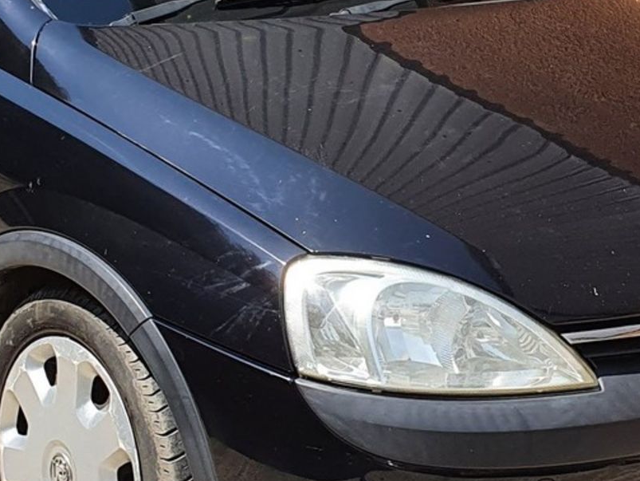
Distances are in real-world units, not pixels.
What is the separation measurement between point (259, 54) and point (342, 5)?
38cm

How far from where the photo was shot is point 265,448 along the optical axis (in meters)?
2.71

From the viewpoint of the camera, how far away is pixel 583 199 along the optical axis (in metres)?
2.95

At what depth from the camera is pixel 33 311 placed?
3089 millimetres

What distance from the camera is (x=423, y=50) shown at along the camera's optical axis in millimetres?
3348

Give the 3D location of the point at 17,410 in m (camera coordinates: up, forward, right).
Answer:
(-0.30, 3.19, -0.53)

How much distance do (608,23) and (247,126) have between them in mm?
1106

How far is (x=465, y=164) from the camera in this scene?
2.97 metres

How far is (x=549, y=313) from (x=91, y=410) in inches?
31.0

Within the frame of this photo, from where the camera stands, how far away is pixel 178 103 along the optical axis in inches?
117

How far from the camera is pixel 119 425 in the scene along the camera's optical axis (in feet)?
9.66

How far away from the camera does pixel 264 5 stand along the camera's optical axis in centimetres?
343

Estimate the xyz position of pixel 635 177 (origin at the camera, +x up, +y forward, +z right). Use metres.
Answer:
(0.11, 3.05, 0.52)

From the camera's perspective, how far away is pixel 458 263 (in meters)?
2.74

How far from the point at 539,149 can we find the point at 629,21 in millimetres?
841

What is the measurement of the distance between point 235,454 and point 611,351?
0.59m

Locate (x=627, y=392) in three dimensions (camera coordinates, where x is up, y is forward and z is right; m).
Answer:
(-0.23, 2.77, 0.46)

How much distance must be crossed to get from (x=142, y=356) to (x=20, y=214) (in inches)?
15.7
